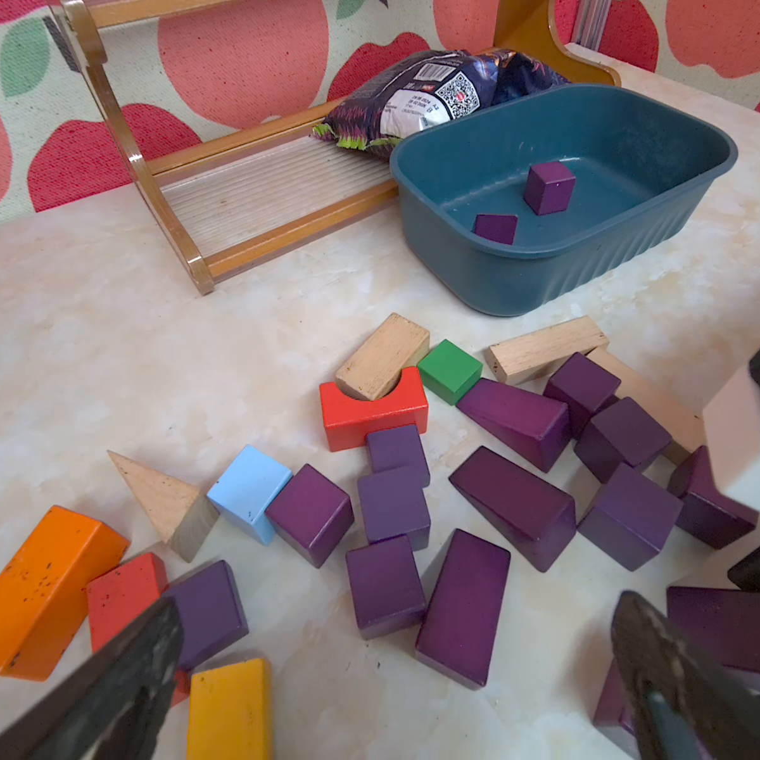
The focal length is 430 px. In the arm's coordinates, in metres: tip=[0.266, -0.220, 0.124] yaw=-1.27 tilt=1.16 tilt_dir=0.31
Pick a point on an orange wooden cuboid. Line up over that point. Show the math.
Orange wooden cuboid: at (33, 593)
Spot straight below the gripper: (398, 676)
Offset right in the picture ≈ -0.153 m
Offset up in the picture ≈ 0.024 m
Picture right, in the arm's axes = (cos(yaw), sin(yaw)) = (cos(-1.27), sin(-1.27)) = (0.296, -0.955)
Picture up, in the arm's axes = (-sin(yaw), cos(yaw)) = (0.955, 0.296)
Move = offset right · picture right + offset up · picture up = -0.153 · (0.296, -0.955) + 0.024 · (0.955, 0.296) = (-0.022, 0.153) m
Target = tip + move = (0.266, -0.220) + (-0.022, 0.153) = (0.244, -0.067) m
Distance to move = √((-0.022)² + 0.153²) = 0.155 m
Lined up to begin with (within 0.02 m)? 0.155 ≥ 0.02, so no
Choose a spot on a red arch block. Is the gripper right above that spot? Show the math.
Red arch block: at (374, 410)
Spot straight below the gripper: (398, 676)
Offset right in the picture ≈ -0.011 m
Offset up in the picture ≈ 0.110 m
Picture right, in the arm's axes = (cos(yaw), sin(yaw)) = (cos(-1.27), sin(-1.27)) = (0.296, -0.955)
Picture up, in the arm's axes = (-sin(yaw), cos(yaw)) = (0.955, 0.296)
Move = offset right · picture right + offset up · picture up = -0.011 · (0.296, -0.955) + 0.110 · (0.955, 0.296) = (0.102, 0.043) m
Target = tip + move = (0.266, -0.220) + (0.102, 0.043) = (0.368, -0.177) m
Distance to move = √(0.102² + 0.043²) = 0.111 m
Lined up (within 0.02 m)? 0.111 ≥ 0.02, so no
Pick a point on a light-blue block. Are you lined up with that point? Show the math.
Light-blue block: at (249, 489)
Spot straight below the gripper: (398, 676)
Offset right in the picture ≈ -0.069 m
Offset up in the picture ≈ 0.067 m
Picture right, in the arm's axes = (cos(yaw), sin(yaw)) = (cos(-1.27), sin(-1.27)) = (0.296, -0.955)
Picture up, in the arm's axes = (-sin(yaw), cos(yaw)) = (0.955, 0.296)
Move = offset right · picture right + offset up · picture up = -0.069 · (0.296, -0.955) + 0.067 · (0.955, 0.296) = (0.044, 0.086) m
Target = tip + move = (0.266, -0.220) + (0.044, 0.086) = (0.310, -0.134) m
Distance to move = √(0.044² + 0.086²) = 0.097 m
Lined up (within 0.02 m)? 0.097 ≥ 0.02, so no
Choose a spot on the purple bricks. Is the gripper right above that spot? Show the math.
Purple bricks: at (515, 507)
Spot straight below the gripper: (398, 676)
Offset right in the picture ≈ 0.059 m
Offset up in the picture ≈ 0.062 m
Picture right, in the arm's axes = (cos(yaw), sin(yaw)) = (cos(-1.27), sin(-1.27)) = (0.296, -0.955)
Picture up, in the arm's axes = (-sin(yaw), cos(yaw)) = (0.955, 0.296)
Move = offset right · picture right + offset up · picture up = 0.059 · (0.296, -0.955) + 0.062 · (0.955, 0.296) = (0.077, -0.038) m
Target = tip + move = (0.266, -0.220) + (0.077, -0.038) = (0.343, -0.258) m
Distance to move = √(0.077² + (-0.038)²) = 0.086 m
Lined up (within 0.02 m)? 0.086 ≥ 0.02, so no
